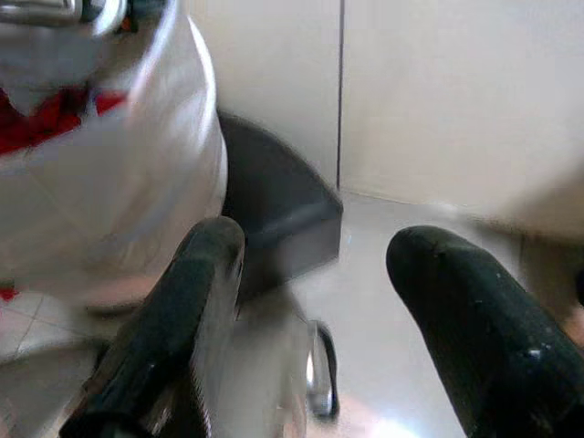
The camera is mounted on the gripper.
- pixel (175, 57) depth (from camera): 29.6cm
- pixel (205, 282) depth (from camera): 6.8cm
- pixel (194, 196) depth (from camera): 41.6cm
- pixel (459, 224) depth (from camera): 78.2cm
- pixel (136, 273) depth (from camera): 39.4cm
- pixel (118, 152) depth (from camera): 26.8cm
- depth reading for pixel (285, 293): 78.7cm
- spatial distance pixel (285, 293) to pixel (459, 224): 39.9cm
